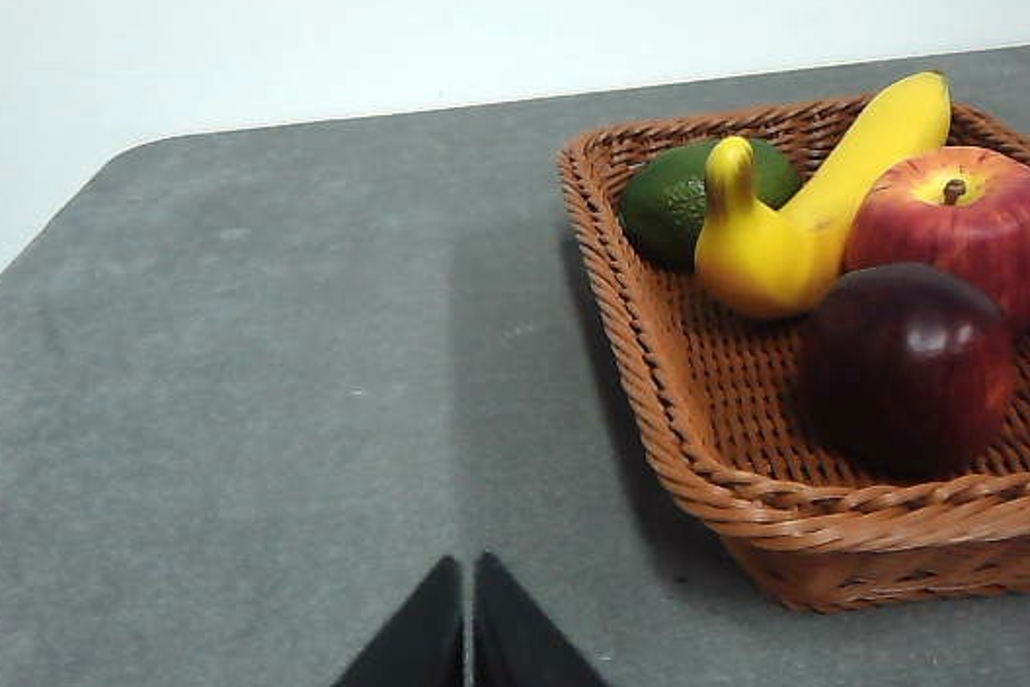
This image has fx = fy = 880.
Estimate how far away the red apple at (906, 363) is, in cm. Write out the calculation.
Actual size ≈ 6.4 cm
Edges: (906, 264), (906, 473)
Size in the image = 473 - 264 = 209 px
Depth = focal length · actual size / size in the image = 880 · 6.4 / 209 = 26.9 cm
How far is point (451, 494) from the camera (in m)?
0.316
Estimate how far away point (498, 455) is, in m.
0.332
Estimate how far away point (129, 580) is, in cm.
29.5
